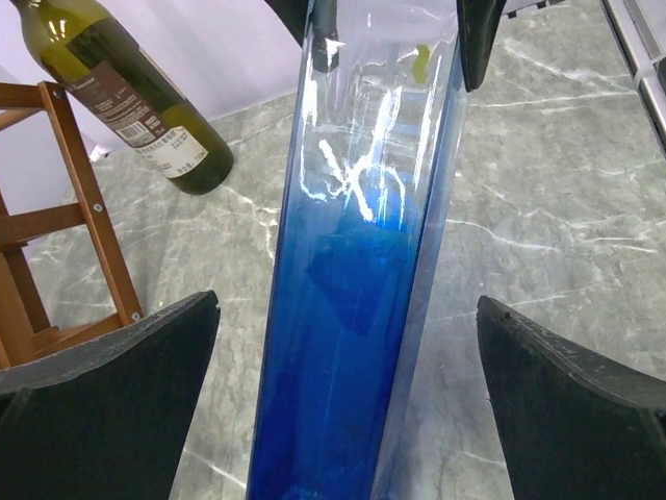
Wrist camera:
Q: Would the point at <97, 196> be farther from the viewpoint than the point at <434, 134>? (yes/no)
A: Yes
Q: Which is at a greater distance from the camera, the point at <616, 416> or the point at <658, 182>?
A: The point at <658, 182>
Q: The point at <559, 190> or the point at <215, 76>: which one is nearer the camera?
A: The point at <559, 190>
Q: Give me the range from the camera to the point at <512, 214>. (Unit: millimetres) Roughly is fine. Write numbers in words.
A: Three hundred eighteen millimetres
